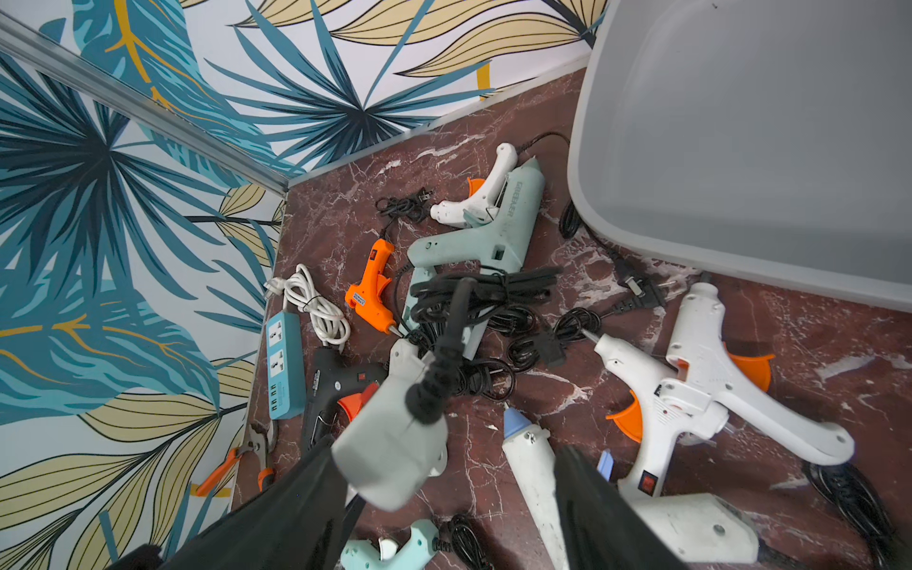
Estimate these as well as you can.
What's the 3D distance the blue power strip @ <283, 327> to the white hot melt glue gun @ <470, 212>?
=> About 0.365 m.
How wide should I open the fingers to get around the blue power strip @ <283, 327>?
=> About 0.059 m, judging by the image.
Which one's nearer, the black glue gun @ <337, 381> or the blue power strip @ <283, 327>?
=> The black glue gun is closest.
